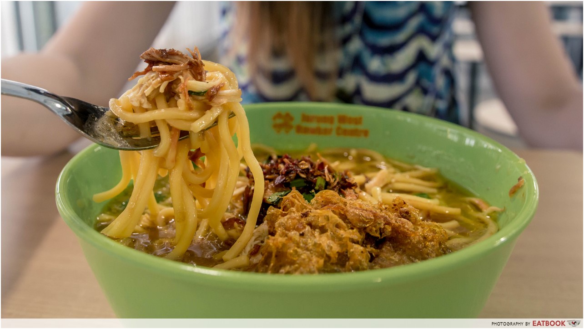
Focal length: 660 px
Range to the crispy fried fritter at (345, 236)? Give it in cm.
27.2 cm.
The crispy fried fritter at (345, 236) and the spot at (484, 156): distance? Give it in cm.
14.5 cm.
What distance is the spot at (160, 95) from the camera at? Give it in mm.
303 mm.
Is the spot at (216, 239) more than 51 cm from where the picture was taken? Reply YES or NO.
NO.
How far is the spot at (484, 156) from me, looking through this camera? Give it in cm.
38.0 cm.
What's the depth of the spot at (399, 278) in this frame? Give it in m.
0.234 m.
